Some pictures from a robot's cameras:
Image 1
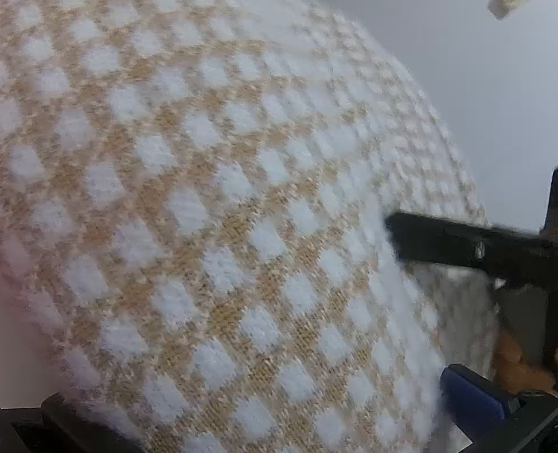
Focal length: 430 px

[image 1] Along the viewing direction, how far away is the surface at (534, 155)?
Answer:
The picture puts the surface at (534, 155) at a depth of 94.5 cm.
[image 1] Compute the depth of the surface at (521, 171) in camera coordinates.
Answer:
Looking through the camera, the surface at (521, 171) is about 95.8 cm away.
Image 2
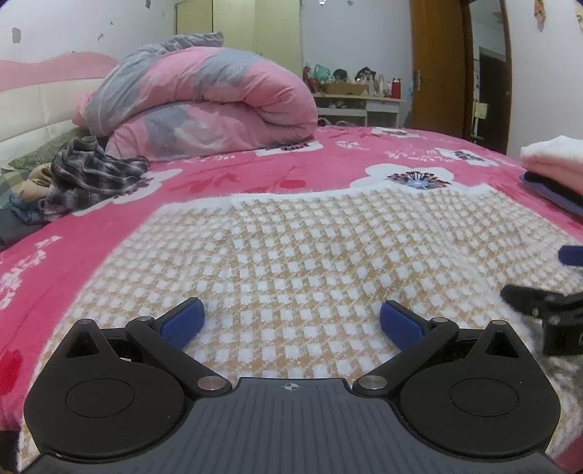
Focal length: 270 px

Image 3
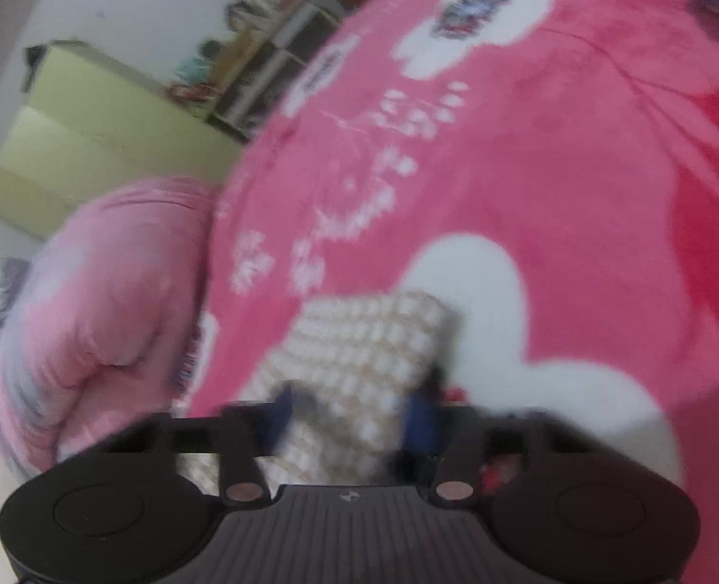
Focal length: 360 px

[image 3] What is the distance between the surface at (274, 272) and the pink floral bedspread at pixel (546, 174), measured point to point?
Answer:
The distance from the surface at (274, 272) to the pink floral bedspread at pixel (546, 174) is 24.7 cm.
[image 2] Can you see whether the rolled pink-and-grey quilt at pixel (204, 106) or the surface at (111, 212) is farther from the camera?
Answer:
Between the rolled pink-and-grey quilt at pixel (204, 106) and the surface at (111, 212), the greater distance from the camera belongs to the rolled pink-and-grey quilt at pixel (204, 106).
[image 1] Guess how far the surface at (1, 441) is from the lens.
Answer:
The distance between the camera and the surface at (1, 441) comes out to 6.2 cm.
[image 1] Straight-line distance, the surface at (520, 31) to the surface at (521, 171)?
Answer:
The Euclidean distance from the surface at (520, 31) to the surface at (521, 171) measures 42.8 cm.
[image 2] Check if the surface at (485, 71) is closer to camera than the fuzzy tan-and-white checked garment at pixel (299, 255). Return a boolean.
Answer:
false
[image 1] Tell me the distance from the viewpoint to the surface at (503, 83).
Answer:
The estimated depth of the surface at (503, 83) from the camera is 100.0 cm.
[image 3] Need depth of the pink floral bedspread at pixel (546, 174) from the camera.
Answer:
Looking through the camera, the pink floral bedspread at pixel (546, 174) is about 14.5 cm away.
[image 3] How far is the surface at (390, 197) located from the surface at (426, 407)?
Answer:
The surface at (390, 197) and the surface at (426, 407) are 15.6 cm apart.
